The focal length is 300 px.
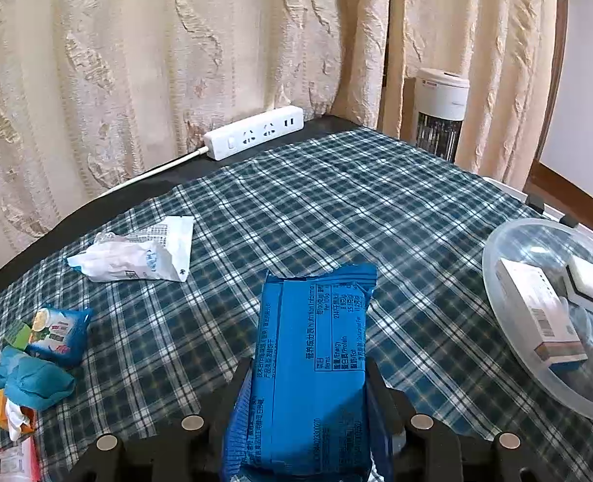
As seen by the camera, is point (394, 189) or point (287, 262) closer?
point (287, 262)

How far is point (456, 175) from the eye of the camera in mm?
384

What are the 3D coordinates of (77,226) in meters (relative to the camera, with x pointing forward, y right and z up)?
(0.369, -0.331, 0.036)

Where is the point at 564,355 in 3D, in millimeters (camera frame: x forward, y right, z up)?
(139, 192, -73)

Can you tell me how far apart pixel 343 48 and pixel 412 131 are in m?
0.25

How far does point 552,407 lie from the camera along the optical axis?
135 mm

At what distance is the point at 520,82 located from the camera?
71.8 cm

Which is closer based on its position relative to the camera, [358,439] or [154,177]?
[358,439]

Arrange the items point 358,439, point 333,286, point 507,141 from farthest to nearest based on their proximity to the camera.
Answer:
point 507,141, point 333,286, point 358,439

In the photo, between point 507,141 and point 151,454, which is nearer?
point 151,454

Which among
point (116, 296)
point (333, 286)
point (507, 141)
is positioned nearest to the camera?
point (333, 286)

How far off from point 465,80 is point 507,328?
22.55 inches

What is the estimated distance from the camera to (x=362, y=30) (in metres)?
0.44

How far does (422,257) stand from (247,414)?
225mm

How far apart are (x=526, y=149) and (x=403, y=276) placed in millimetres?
1249

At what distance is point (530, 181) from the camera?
6.387ft

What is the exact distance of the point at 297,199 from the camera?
1.140 feet

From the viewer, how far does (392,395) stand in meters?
0.08

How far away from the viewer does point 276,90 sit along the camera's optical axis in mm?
486

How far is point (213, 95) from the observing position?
44.0 cm

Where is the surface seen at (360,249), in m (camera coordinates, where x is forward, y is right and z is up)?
(0.274, 0.059, -0.007)

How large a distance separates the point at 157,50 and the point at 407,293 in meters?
0.45

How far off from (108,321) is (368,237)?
0.860 feet
